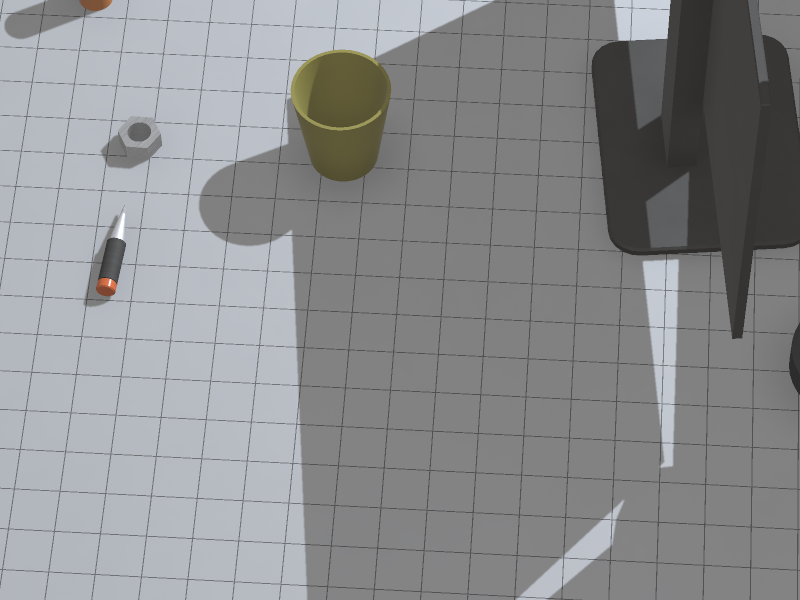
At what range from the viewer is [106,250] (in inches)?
113.17

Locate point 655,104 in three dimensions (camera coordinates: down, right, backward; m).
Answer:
(-0.167, 0.218, -2.954)

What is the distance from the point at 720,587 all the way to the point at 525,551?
155 millimetres

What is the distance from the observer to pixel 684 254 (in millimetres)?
2881

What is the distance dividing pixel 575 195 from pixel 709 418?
24.3cm

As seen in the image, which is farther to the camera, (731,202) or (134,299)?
(134,299)

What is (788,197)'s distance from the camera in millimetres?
2899

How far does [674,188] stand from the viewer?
2906 millimetres

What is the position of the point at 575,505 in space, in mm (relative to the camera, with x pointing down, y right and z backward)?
(163, 139, -2751)

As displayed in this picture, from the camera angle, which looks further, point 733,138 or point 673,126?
point 673,126

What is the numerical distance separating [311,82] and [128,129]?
0.166m

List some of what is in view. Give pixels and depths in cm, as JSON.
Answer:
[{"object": "monitor", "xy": [700, 141], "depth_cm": 293.2}, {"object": "nut", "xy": [137, 128], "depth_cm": 294.9}]

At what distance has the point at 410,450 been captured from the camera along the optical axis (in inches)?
109.49

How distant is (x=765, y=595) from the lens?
2.704m

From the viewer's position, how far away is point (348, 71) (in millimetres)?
2904

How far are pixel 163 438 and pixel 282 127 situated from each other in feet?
1.055

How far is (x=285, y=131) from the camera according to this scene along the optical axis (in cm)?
295.6
